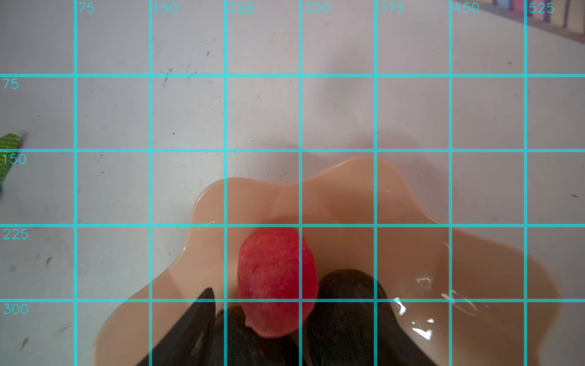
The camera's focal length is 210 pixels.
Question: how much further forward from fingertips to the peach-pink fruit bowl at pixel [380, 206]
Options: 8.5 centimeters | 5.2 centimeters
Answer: 5.2 centimeters

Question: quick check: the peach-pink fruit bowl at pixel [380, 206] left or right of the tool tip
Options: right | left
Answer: right

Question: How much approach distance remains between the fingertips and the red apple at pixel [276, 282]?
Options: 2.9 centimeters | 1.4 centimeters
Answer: 1.4 centimeters

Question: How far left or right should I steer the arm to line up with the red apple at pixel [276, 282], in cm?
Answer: 0.2 centimeters to the left

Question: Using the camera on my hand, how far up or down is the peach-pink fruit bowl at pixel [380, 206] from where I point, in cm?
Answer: 1.3 centimeters up

